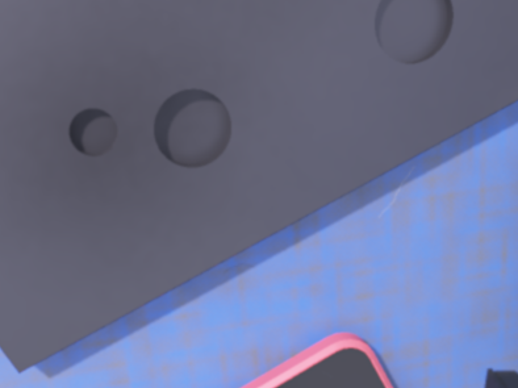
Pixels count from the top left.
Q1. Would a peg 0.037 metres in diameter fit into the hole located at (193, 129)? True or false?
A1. false

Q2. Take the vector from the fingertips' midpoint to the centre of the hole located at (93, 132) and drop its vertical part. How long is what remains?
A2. 0.032 metres

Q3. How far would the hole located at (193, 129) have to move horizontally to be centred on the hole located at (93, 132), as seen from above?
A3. 0.027 metres

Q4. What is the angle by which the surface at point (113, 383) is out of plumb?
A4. 90°

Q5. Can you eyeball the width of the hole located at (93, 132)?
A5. 0.013 metres

